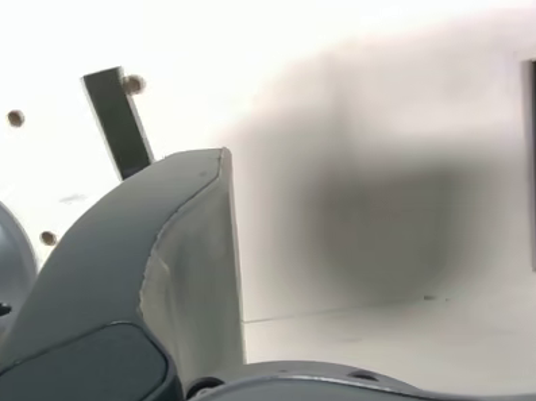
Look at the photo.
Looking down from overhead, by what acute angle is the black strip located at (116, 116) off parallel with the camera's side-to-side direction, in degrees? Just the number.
77

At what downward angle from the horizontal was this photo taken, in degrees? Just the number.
65

